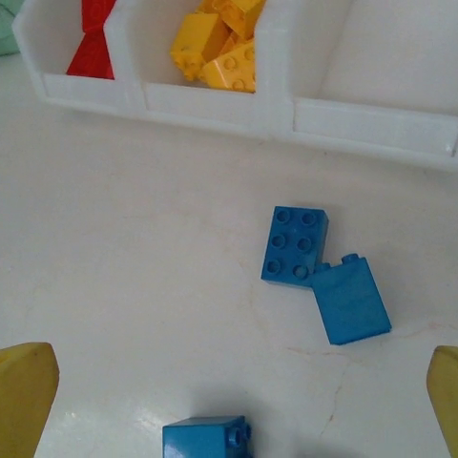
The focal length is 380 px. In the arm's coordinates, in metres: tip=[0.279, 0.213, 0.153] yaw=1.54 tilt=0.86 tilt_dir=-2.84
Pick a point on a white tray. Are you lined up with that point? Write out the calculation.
White tray: pixel (373, 129)
Going straight down, the gripper lands at: (326, 361)
Offset right in the image ~ 0.040 m
Offset up in the image ~ 0.123 m
Image right, in the arm's axes = (cos(yaw), sin(yaw)) = (cos(1.54), sin(1.54)) = (0.031, 1.000)
Image up, in the arm's axes = (-sin(yaw), cos(yaw)) = (-1.000, 0.031)
Move = offset right * image right + offset up * image up = 0.040 * (0.031, 1.000) + 0.123 * (-1.000, 0.031) = (-0.122, 0.044) m
Goal = tip + move = (0.279, 0.213) + (-0.122, 0.044) = (0.157, 0.257) m
Distance to move = sqrt((-0.122)**2 + 0.044**2) = 0.130 m
Lined up (within 0.02 m)? 0.130 >= 0.02, so no
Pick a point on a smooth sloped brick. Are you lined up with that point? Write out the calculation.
Smooth sloped brick: pixel (351, 301)
Going straight down, the gripper lands at: (326, 361)
Offset right in the image ~ 0.019 m
Offset up in the image ~ 0.030 m
Image right, in the arm's axes = (cos(yaw), sin(yaw)) = (cos(1.54), sin(1.54)) = (0.031, 1.000)
Image up, in the arm's axes = (-sin(yaw), cos(yaw)) = (-1.000, 0.031)
Move = offset right * image right + offset up * image up = 0.019 * (0.031, 1.000) + 0.030 * (-1.000, 0.031) = (-0.029, 0.020) m
Goal = tip + move = (0.279, 0.213) + (-0.029, 0.020) = (0.250, 0.233) m
Distance to move = sqrt((-0.029)**2 + 0.020**2) = 0.035 m
Lined up (within 0.02 m)? 0.035 >= 0.02, so no
